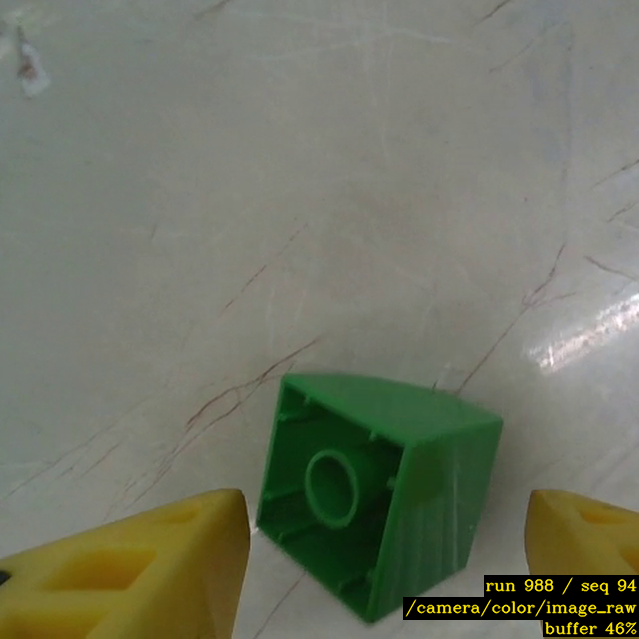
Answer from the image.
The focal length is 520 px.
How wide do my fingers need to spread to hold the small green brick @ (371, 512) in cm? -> 4.2 cm
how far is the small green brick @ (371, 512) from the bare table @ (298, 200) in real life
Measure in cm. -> 5.9 cm
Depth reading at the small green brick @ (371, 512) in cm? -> 9.1 cm
